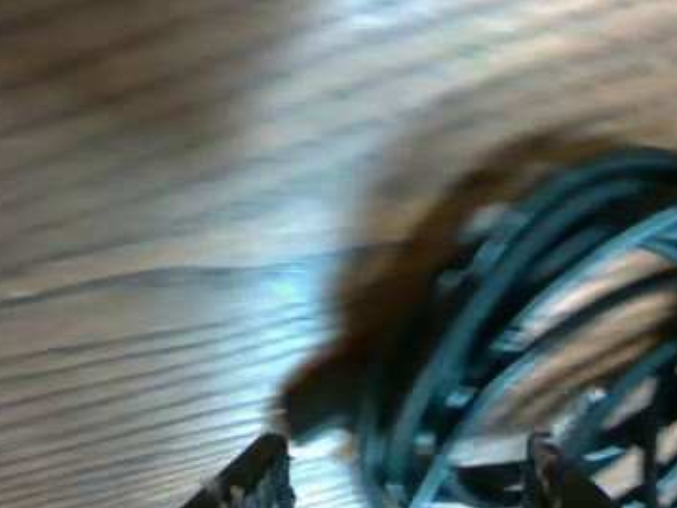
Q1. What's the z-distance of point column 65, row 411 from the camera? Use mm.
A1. 145 mm.

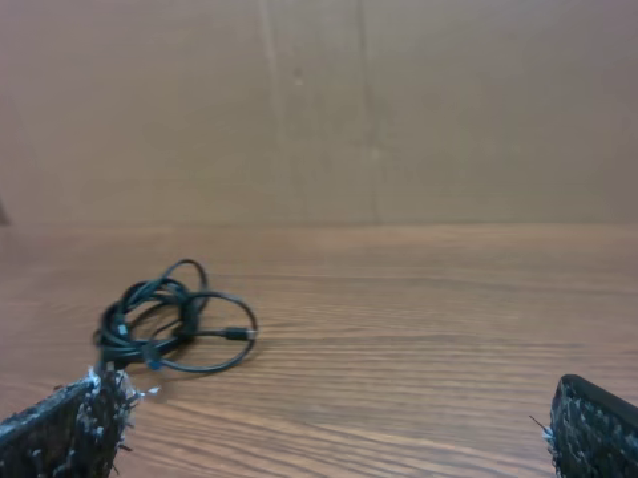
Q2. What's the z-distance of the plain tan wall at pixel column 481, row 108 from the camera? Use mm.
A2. 534 mm.

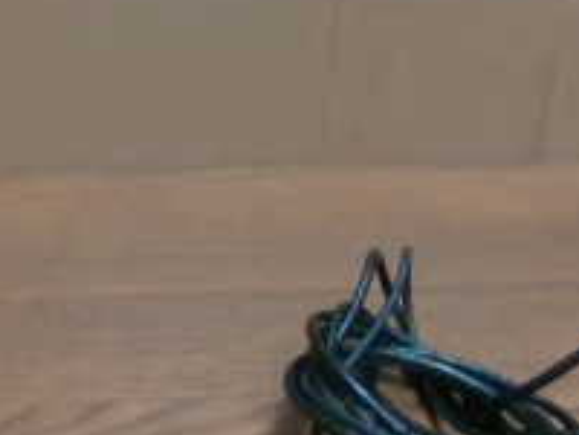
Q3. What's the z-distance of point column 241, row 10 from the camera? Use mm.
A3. 593 mm.

